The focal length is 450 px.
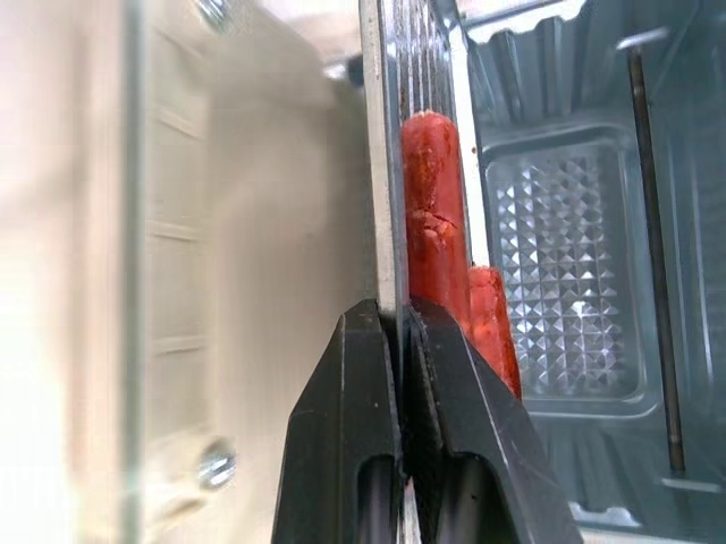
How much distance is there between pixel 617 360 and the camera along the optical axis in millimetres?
383

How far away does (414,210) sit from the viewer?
10.7 centimetres

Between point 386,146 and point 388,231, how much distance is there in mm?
18

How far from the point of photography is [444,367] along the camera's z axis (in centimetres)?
6.7

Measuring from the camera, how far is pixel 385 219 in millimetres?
88

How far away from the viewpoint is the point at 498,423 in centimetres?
6.0

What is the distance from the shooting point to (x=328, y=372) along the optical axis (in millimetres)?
69

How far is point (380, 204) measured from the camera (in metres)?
0.09

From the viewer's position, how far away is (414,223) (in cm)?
10.4

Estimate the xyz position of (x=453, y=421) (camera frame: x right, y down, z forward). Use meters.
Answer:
(0.013, 0.020, 0.060)

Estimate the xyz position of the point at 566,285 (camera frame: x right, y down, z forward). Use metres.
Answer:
(0.188, 0.012, 0.401)

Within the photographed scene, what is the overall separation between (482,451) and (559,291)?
38.3 centimetres

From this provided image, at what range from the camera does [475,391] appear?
6.3 centimetres

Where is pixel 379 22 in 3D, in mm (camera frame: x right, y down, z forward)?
(4, -49, 88)

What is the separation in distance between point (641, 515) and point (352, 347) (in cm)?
28.4
